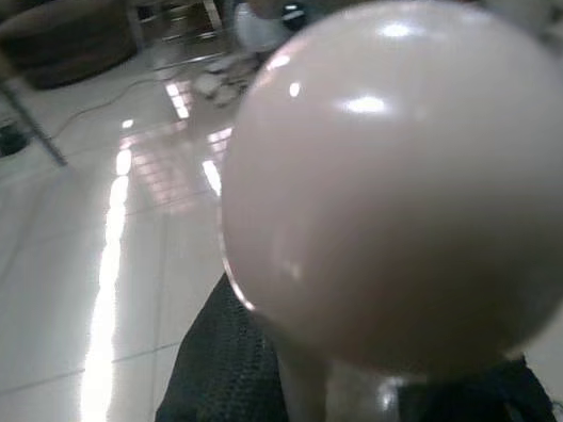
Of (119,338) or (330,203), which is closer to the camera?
(330,203)

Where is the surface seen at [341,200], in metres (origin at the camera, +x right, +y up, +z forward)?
(0.007, 0.001, 0.050)

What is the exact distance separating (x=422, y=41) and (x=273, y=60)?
0.022m

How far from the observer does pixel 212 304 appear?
0.073 meters

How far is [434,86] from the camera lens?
0.051 m

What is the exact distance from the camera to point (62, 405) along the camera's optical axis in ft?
3.026

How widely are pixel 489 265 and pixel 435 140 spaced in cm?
1.6

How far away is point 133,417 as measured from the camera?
0.869 metres

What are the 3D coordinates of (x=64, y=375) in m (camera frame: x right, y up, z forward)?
(-0.475, -0.361, 0.971)

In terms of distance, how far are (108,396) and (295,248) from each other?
1006mm

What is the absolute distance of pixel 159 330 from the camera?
0.996 meters

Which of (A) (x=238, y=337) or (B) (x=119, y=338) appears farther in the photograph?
(B) (x=119, y=338)

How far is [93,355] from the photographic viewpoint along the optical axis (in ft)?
3.251

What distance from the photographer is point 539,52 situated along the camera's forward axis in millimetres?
55

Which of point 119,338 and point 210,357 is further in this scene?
point 119,338

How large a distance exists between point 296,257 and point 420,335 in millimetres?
18

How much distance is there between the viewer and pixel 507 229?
0.161 feet

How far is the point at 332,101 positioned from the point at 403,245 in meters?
0.020

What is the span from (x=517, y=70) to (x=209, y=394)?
0.182 feet

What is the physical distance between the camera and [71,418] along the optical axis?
0.898 metres

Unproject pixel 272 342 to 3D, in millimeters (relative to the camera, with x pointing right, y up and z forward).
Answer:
(-1, -18, 59)
